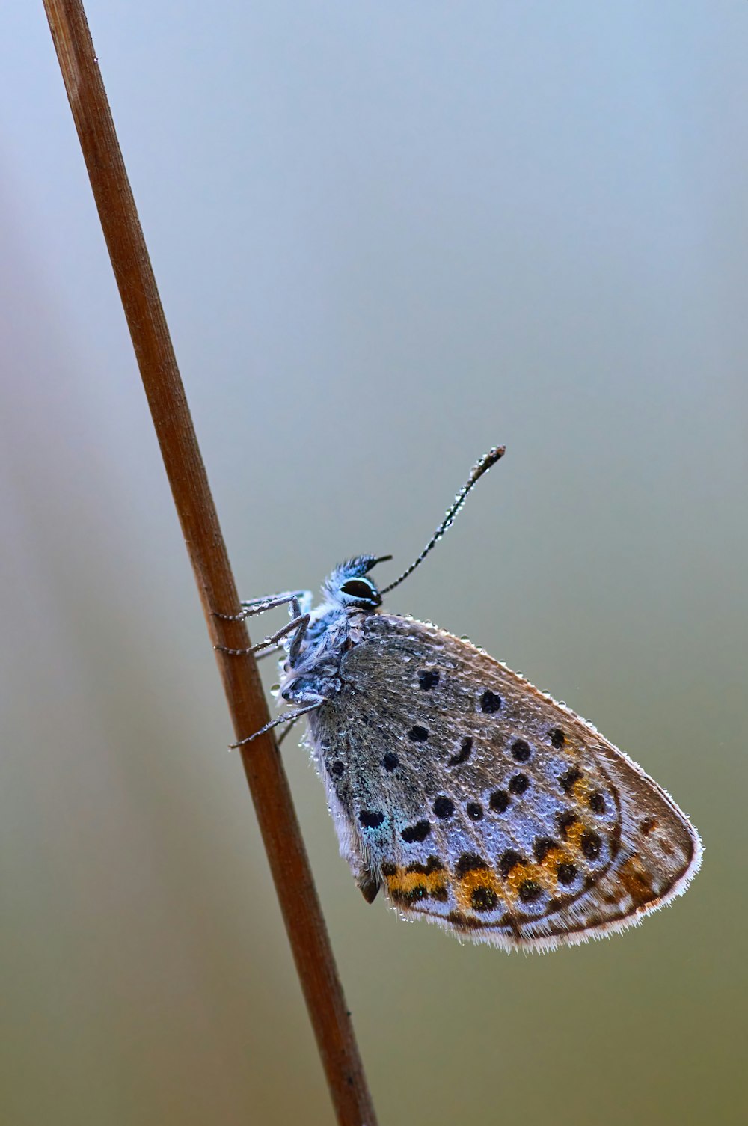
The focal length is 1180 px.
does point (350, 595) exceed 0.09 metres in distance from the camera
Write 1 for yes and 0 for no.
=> 0
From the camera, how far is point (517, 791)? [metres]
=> about 0.039 metres
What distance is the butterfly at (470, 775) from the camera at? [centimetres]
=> about 4.0 centimetres
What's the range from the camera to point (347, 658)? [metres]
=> about 0.041 metres
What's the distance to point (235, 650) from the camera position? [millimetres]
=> about 35 millimetres
